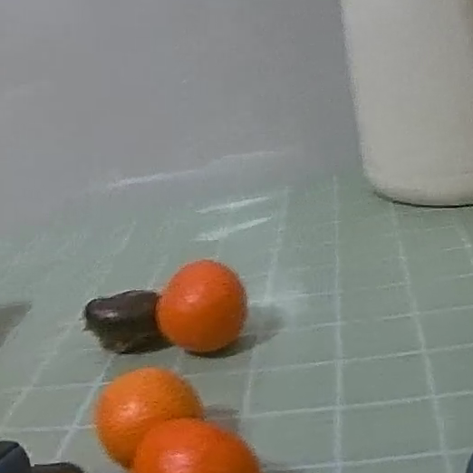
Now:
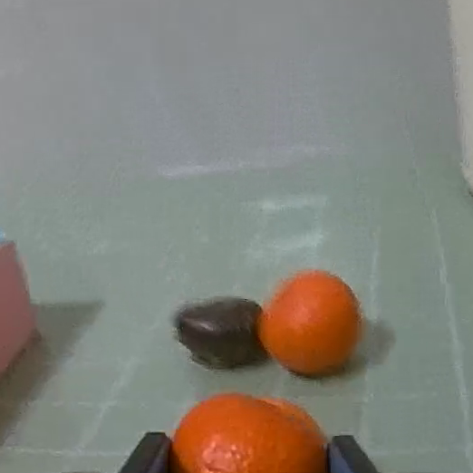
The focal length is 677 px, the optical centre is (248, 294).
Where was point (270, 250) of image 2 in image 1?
[183, 250]
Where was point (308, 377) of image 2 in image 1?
[202, 355]
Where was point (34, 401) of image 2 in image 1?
out of view
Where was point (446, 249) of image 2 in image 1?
[342, 240]
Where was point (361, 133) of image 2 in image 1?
[274, 139]
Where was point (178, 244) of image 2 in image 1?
[102, 249]
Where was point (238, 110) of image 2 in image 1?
[158, 123]
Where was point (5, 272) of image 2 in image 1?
out of view
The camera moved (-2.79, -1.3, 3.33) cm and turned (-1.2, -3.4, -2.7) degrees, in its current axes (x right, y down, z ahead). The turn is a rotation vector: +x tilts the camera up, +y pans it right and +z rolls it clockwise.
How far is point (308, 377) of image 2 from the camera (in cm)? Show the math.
Match in image 1: (202, 355)
Lens distortion: small
Corrected for the turn = (202, 355) rotated by (1.2, 3.4, 2.7) degrees = (240, 339)
Parallax in x = 240 - 308 = -68 px
Pixels from centre = 240 - 248 = -8 px
Depth = (focal length × move right - pixels from centre × move ahead) / parallax = (677 × (-2.79) - (-8) × 3.33) / (-68) = (-1888.83 - (-26.64)) / (-68) = -1862.19 / (-68) = 27.4 cm
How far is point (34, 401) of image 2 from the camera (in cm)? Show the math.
Match in image 1: out of view, so can't triangulate
Estimated depth ≈ 28.9 cm
